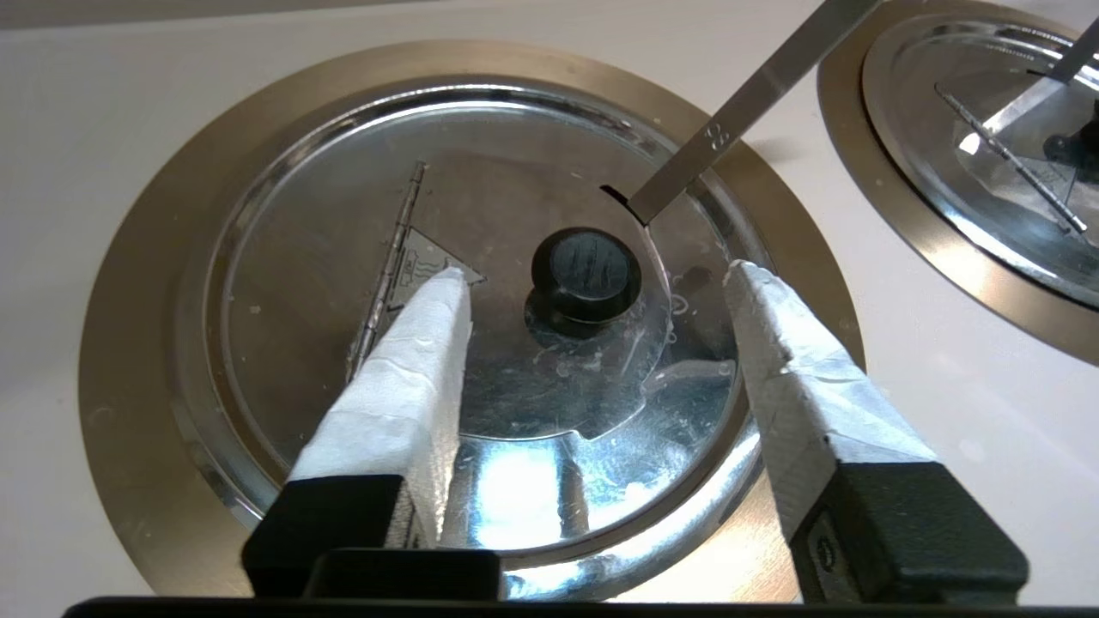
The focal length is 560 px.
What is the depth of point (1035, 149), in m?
0.32
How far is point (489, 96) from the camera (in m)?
0.28
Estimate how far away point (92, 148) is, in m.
0.24
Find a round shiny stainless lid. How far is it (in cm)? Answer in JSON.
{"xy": [608, 462], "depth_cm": 20.1}
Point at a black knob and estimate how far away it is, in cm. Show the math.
Position in the image: (585, 269)
Opposite edges: (535, 309), (626, 246)
Apparent size = √((626 - 535)² + (309 - 246)²) = 111 px
Real size ≈ 4.4 cm
Distance = focal length · real size / apparent size = 560 · 4.4 / 111 = 22.2 cm
